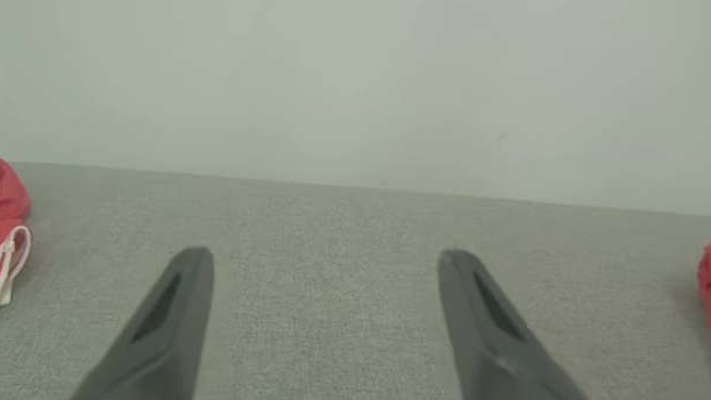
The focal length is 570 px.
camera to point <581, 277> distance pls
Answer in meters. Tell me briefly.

Point <581, 277> lies at roughly 0.364 meters from the camera.

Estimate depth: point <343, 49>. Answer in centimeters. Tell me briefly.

Point <343, 49> is at a depth of 59.5 centimeters.

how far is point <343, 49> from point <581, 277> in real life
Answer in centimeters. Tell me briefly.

Measured point to point, point <581, 277> and point <343, 49> are 34.4 centimeters apart.

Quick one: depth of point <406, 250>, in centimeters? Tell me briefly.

Point <406, 250> has a depth from the camera of 36.2 centimeters.

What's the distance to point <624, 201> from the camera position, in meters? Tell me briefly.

From the lens, point <624, 201> is about 0.703 meters away.

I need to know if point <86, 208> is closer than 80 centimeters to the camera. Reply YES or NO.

YES.

